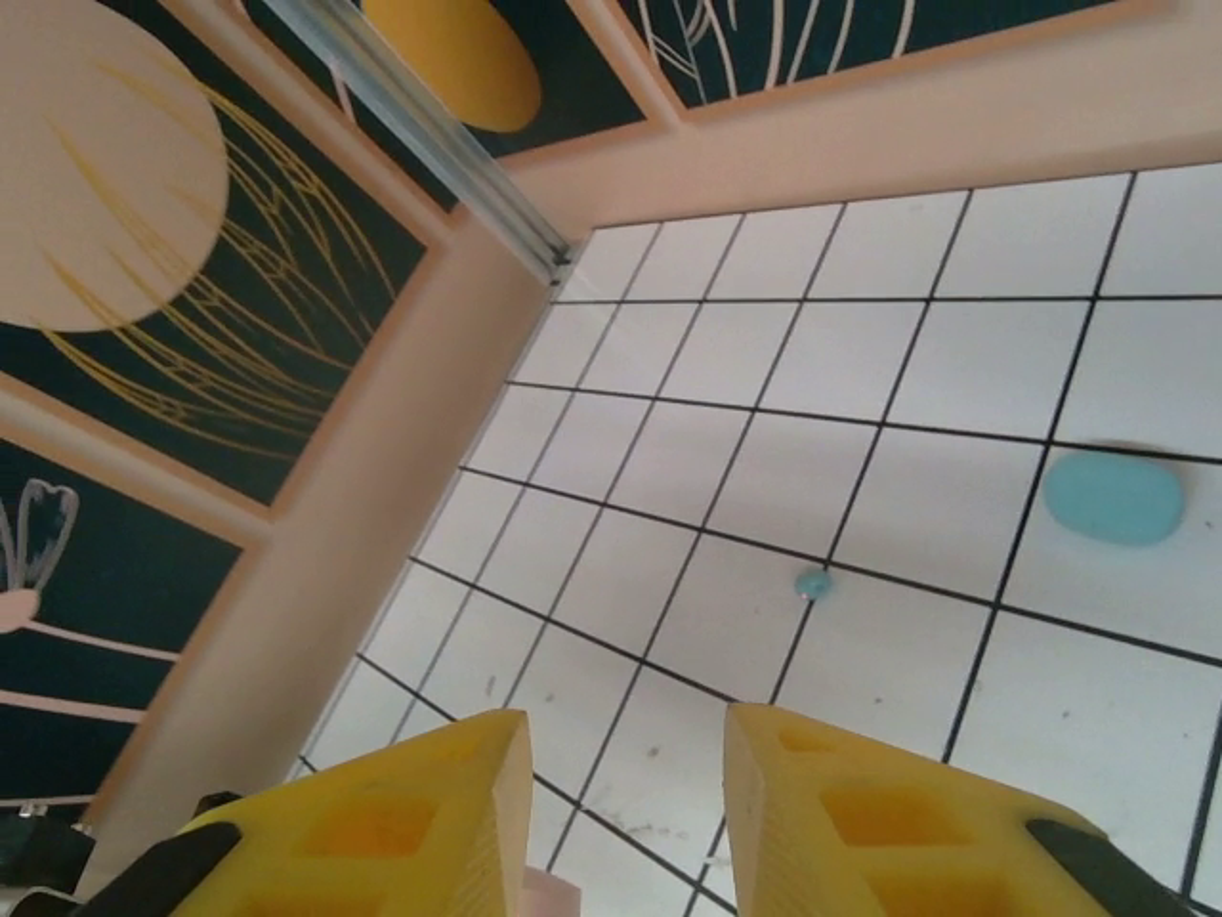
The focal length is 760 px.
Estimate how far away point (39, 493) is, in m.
0.580
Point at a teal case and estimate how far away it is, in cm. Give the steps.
Location: (1112, 497)
Endpoints: (1107, 541), (1120, 454)
Apparent span = √((1120 - 1107)² + (541 - 454)²) = 88 px
Real span ≈ 4.5 cm
Depth = focal length · real span / apparent span = 760 · 4.5 / 88 = 38.9 cm
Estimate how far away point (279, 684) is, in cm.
72.2
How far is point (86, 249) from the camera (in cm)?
58.3
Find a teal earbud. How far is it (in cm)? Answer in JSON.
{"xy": [816, 587], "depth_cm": 45.6}
